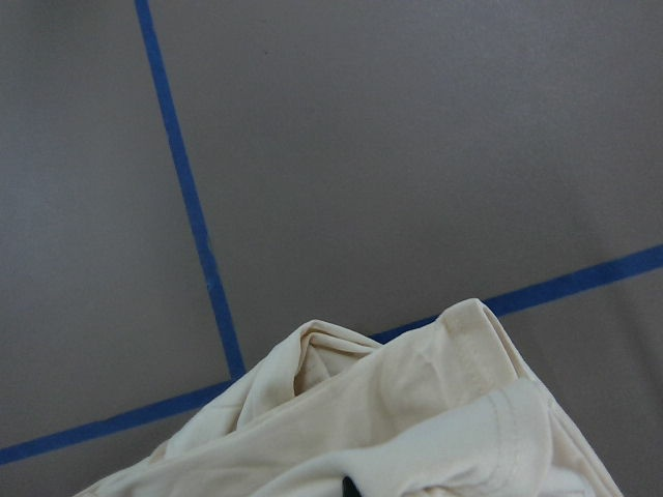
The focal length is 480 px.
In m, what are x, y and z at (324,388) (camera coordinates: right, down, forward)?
(-0.004, 0.072, 0.244)

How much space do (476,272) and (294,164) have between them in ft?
0.390

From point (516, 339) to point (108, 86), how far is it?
0.999 ft

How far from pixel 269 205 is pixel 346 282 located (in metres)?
0.065

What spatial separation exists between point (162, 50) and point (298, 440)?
261 mm

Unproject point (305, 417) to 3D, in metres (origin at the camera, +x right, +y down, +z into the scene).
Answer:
(-0.014, 0.087, 0.243)

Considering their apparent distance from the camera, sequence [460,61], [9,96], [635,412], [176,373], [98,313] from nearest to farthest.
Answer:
[635,412] < [460,61] < [176,373] < [98,313] < [9,96]

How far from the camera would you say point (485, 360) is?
8.92 inches

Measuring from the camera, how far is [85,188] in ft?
1.059

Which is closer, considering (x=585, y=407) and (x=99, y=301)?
(x=585, y=407)

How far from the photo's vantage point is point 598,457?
0.220m

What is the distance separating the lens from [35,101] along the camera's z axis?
1.137 ft

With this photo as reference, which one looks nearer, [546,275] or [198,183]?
[546,275]

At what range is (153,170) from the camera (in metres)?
0.309

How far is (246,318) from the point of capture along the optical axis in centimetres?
27.7

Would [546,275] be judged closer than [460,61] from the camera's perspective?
Yes

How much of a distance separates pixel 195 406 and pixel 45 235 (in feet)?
0.530

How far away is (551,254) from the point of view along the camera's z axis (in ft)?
0.771

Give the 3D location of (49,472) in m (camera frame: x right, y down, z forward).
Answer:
(-0.180, 0.143, 0.302)

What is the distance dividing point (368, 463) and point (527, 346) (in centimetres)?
10.6

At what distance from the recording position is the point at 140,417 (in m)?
0.289

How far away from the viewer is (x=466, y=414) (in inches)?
7.10

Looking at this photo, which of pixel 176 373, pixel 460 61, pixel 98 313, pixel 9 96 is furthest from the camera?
pixel 9 96
